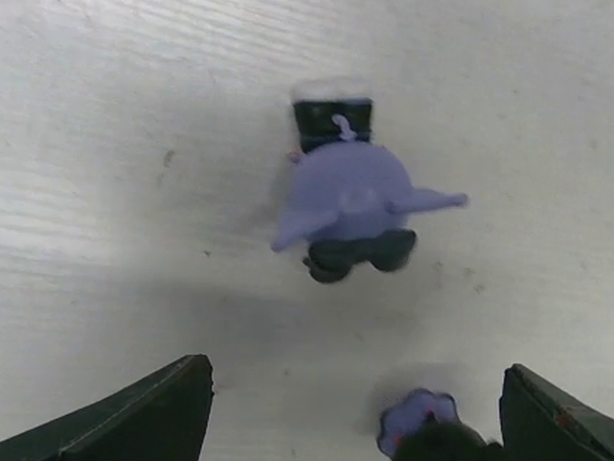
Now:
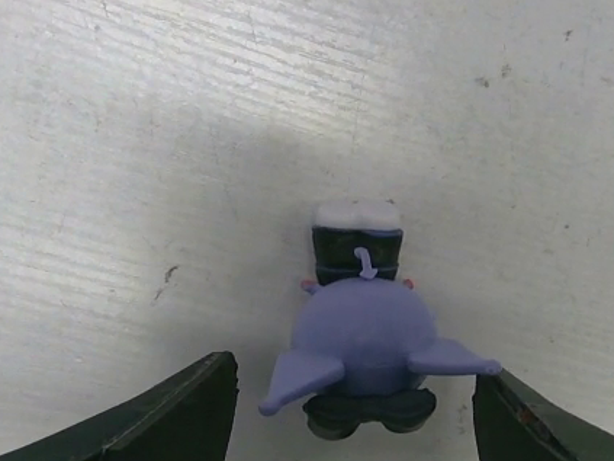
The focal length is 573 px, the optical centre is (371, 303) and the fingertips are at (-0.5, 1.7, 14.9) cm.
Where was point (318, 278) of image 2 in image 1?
[302, 147]
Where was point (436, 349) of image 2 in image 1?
[413, 196]
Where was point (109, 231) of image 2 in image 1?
[108, 123]
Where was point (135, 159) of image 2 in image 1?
[126, 54]
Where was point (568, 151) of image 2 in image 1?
[512, 21]
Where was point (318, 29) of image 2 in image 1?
out of view
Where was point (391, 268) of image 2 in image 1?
[365, 133]
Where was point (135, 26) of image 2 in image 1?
out of view
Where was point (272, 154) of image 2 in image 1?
[249, 39]
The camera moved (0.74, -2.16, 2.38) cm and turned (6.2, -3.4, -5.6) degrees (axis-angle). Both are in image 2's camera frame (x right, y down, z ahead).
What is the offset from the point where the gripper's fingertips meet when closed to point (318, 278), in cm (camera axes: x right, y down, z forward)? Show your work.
In image 1: (302, 147)
Lens distortion: small
Without the rotation = (302, 147) rotated by (-6.2, 3.4, 5.6) degrees = (350, 208)
Shift in y = 208 − 278 = -70 px
Pixels from centre = 208 − 303 = -95 px
Depth = (focal length × move down − pixels from centre × move ahead) / shift = (573 × (-2.16) − (-95) × 2.38) / (-70) = (-1237.68 − (-226.1)) / (-70) = -1011.58 / (-70) = 14.5 cm
Right of the camera = (x − centre x) × depth / focal length = (318 − 371) × 14.5 / 573 = -1.3 cm
Down from the camera = (y − centre y) × depth / focal length = (278 − 303) × 14.5 / 573 = -0.6 cm
From the fingertips = (right, down, depth) − fingertips = (-1.3, -0.6, 14.5) − (-0.5, 1.7, 14.9) = (-0.8, -2.3, -0.4) cm
Between the fingers? no
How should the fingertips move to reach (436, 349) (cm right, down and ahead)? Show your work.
In image 1: (413, 196)
Lens distortion: small
Without the rotation = (413, 196) rotated by (-6.2, 3.4, 5.6) degrees = (454, 265)
Shift in y = 265 − 349 = -84 px
Pixels from centre = 265 − 303 = -38 px
Depth = (focal length × move down − pixels from centre × move ahead) / shift = (573 × (-2.16) − (-38) × 2.38) / (-84) = (-1237.68 − (-90.44)) / (-84) = -1147.24 / (-84) = 13.7 cm
Right of the camera = (x − centre x) × depth / focal length = (436 − 371) × 13.7 / 573 = 1.6 cm
Down from the camera = (y − centre y) × depth / focal length = (349 − 303) × 13.7 / 573 = 1.1 cm
From the fingertips = (right, down, depth) − fingertips = (1.6, 1.1, 13.7) − (-0.5, 1.7, 14.9) = (2.1, -0.6, -1.2) cm
Between the fingers? maybe
